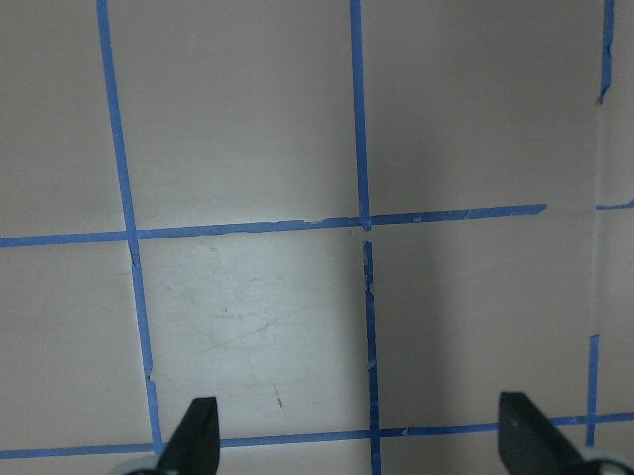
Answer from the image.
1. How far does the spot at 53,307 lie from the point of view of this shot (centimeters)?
approx. 47.6 cm
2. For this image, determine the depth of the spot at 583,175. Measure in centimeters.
approx. 46.1 cm
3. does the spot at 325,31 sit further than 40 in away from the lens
nope
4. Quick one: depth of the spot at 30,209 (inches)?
approx. 18.1 in
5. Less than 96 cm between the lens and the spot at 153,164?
yep
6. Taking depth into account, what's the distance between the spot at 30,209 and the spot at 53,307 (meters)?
approx. 0.104 m
